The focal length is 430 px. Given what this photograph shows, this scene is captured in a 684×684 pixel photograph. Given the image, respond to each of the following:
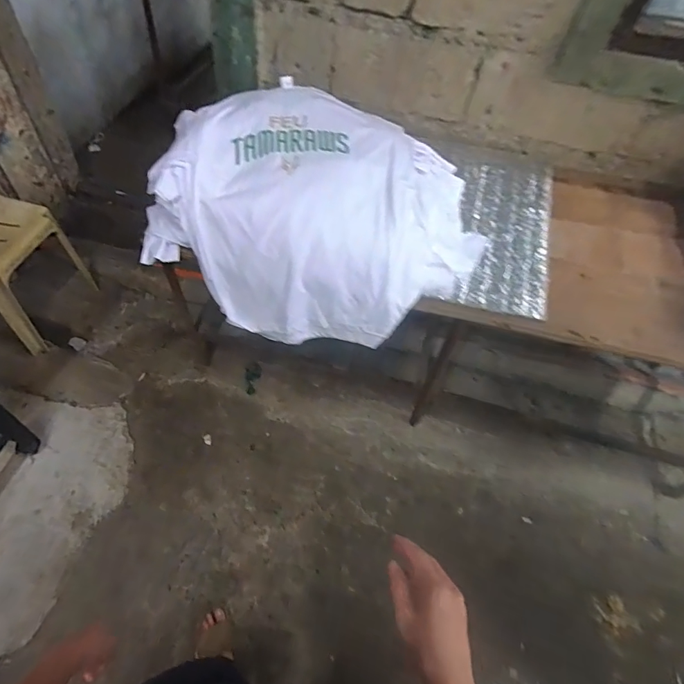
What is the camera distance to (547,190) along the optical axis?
1.24 meters

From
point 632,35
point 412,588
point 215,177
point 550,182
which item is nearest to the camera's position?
point 412,588

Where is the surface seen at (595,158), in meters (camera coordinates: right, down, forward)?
(0.670, -0.493, 1.313)

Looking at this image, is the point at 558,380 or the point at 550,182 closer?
the point at 550,182

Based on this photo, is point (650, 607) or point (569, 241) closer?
point (569, 241)

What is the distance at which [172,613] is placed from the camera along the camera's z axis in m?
1.10

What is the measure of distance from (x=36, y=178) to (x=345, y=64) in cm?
147.2

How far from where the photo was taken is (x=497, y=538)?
1306 mm

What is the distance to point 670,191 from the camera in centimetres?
129.0

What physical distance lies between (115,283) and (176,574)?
48.20 inches

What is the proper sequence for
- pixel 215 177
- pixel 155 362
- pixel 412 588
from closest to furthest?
pixel 412 588, pixel 215 177, pixel 155 362

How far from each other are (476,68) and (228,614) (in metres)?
1.63

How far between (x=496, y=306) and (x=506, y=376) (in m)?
0.74

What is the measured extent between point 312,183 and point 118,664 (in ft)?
4.24

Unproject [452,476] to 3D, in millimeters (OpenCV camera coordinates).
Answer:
(329, 428, 1375)

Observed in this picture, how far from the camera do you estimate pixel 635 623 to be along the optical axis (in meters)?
1.25

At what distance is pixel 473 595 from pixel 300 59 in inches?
63.78

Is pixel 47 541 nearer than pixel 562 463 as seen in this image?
Yes

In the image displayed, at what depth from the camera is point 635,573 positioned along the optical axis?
1.31m

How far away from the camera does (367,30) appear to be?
120.7 cm

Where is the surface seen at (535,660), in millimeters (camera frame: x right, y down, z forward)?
(497, 845, 1161)

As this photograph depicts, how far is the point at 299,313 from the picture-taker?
3.398 ft

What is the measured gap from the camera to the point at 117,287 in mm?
1766
